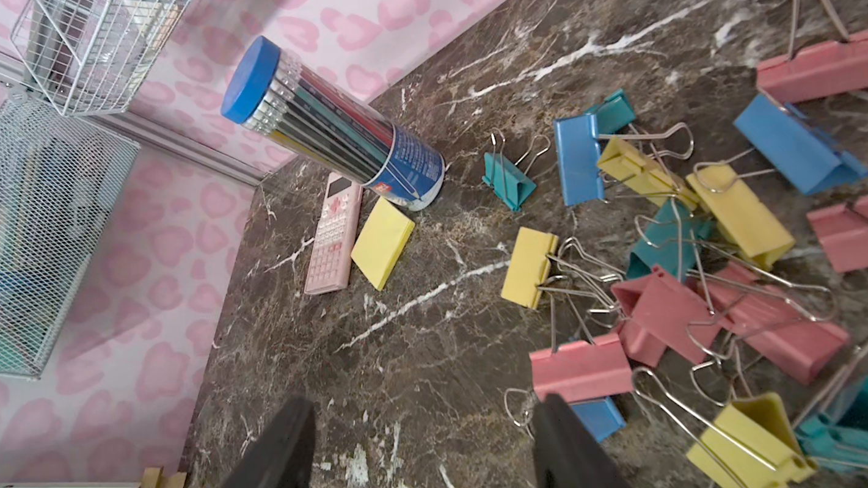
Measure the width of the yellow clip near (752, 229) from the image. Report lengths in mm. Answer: Looks like 24mm.
